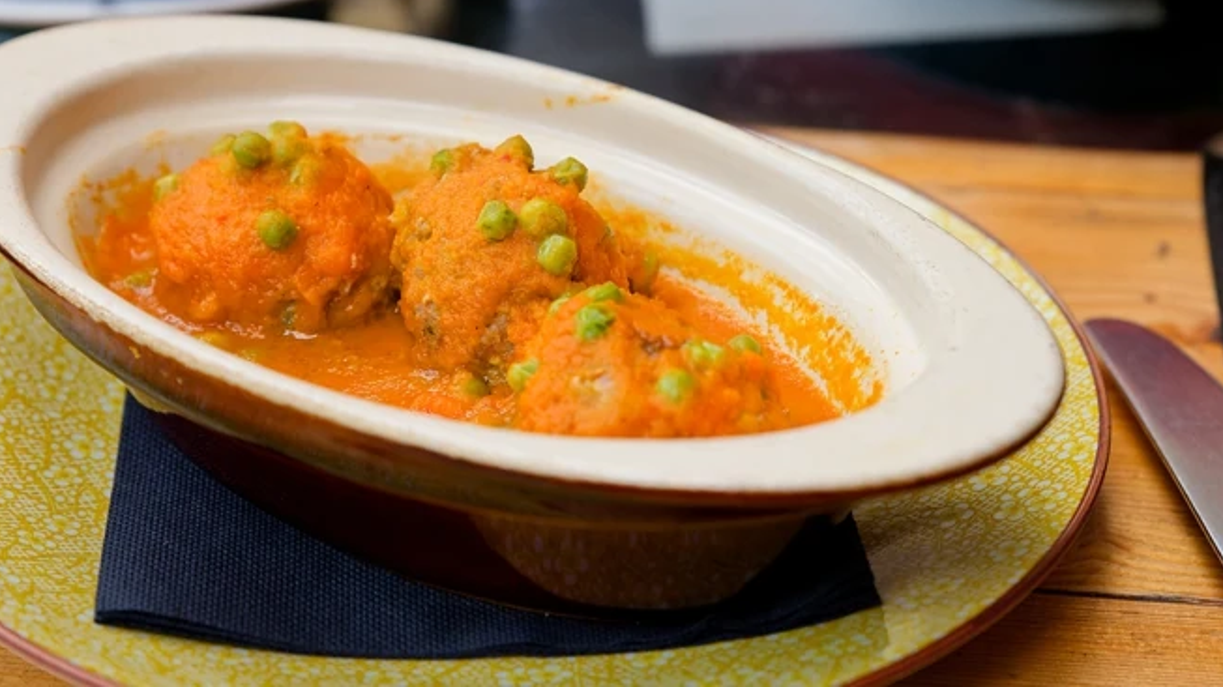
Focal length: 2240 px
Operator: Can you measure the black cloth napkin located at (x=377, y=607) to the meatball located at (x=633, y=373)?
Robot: 0.063 m.
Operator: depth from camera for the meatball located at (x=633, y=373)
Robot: 0.357 m.
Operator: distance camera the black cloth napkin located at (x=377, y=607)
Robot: 0.380 m.
